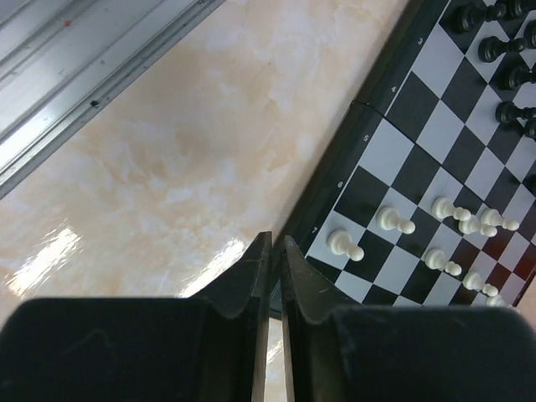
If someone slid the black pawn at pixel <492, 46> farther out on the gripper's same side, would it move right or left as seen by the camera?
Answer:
Right
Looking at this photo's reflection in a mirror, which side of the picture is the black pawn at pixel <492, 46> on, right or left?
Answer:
Left
